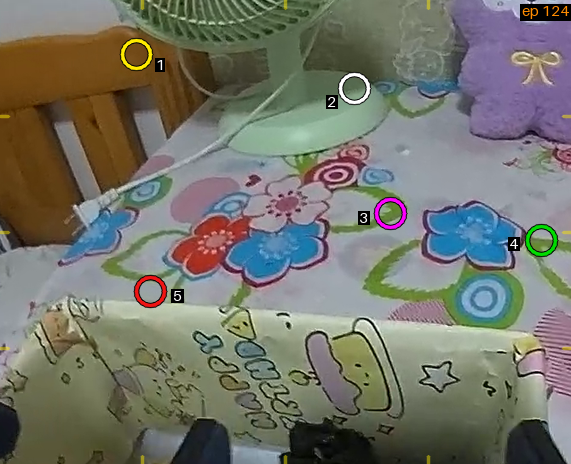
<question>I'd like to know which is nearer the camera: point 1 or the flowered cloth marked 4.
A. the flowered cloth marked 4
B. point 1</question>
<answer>A. the flowered cloth marked 4</answer>
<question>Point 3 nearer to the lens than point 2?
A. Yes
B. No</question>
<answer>A. Yes</answer>
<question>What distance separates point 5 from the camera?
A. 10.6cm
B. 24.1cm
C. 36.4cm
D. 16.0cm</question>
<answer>C. 36.4cm</answer>
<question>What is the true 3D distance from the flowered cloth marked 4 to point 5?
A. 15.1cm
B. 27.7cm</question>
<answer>B. 27.7cm</answer>
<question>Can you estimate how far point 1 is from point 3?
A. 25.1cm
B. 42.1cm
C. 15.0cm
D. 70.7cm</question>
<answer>B. 42.1cm</answer>
